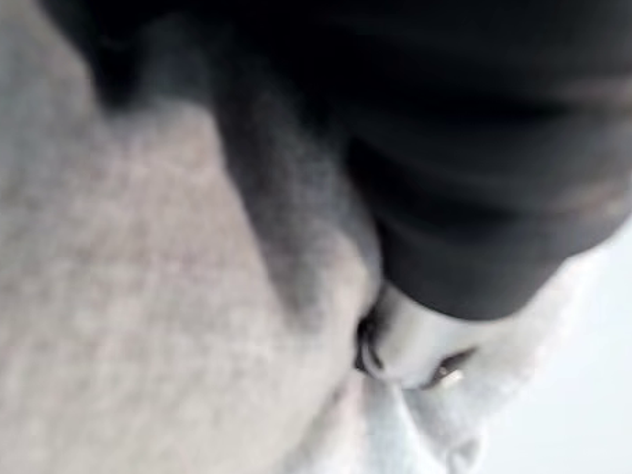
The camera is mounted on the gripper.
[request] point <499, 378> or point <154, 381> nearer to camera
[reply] Point <154, 381>
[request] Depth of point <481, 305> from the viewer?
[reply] 7.1 centimetres
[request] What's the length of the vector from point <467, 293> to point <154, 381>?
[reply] 5.0 centimetres
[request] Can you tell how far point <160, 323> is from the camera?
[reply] 5.8 centimetres
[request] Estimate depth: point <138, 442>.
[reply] 5.8 centimetres
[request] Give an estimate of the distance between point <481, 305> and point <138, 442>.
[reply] 5.7 centimetres
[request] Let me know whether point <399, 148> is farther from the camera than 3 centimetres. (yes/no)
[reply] Yes
